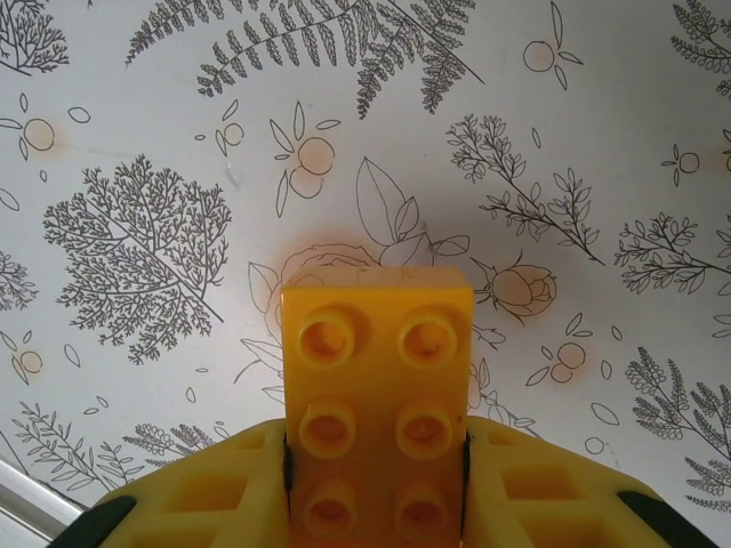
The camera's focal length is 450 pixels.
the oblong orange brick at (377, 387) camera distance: 8 centimeters
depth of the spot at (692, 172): 12 centimeters
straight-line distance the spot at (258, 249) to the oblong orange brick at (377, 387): 7 centimeters
